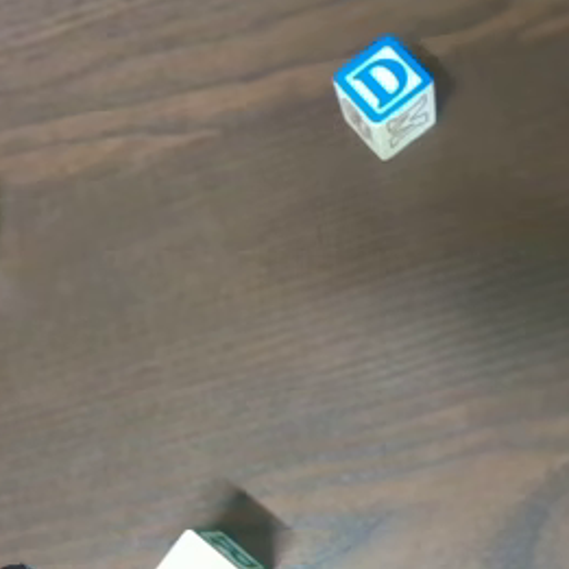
<question>Give your best guess for how wide the block near 382,83 is.
[a] 11.6 centimeters
[b] 6.4 centimeters
[c] 3.5 centimeters</question>
<answer>[c] 3.5 centimeters</answer>
<question>Let me know the depth of the block near 382,83.
[a] 111.9 centimeters
[b] 55.6 centimeters
[c] 225.3 centimeters
[d] 27.6 centimeters</question>
<answer>[d] 27.6 centimeters</answer>
